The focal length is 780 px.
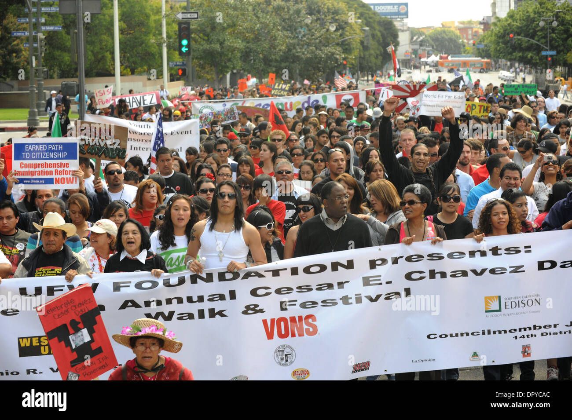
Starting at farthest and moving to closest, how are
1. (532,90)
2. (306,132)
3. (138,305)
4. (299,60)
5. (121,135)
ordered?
1. (299,60)
2. (532,90)
3. (306,132)
4. (121,135)
5. (138,305)

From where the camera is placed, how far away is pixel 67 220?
7.32 m

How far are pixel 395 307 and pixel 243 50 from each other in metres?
42.4

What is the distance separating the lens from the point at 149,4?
6322cm

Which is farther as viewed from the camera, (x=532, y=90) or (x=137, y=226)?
(x=532, y=90)

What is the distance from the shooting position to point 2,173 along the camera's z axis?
30.1 ft

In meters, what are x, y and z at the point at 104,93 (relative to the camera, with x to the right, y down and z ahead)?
(-4.86, -3.14, 20.91)

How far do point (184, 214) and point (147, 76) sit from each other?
194ft

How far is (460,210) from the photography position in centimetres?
802

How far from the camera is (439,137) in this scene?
37.4ft

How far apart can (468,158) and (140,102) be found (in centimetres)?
1324

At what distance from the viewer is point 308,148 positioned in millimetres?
12570

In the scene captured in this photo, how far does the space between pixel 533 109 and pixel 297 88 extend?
23.7m

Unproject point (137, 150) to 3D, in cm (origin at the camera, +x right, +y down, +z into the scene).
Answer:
(-222, -89, 1164)

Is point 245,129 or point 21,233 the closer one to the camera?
point 21,233

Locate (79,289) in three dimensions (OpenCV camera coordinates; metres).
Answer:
(-1.38, 0.53, 5.24)

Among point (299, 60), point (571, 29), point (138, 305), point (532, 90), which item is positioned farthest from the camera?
point (571, 29)

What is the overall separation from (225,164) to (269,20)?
40.8 m

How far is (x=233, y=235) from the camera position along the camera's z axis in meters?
5.90

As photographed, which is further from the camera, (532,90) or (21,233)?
(532,90)

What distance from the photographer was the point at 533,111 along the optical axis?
61.4ft
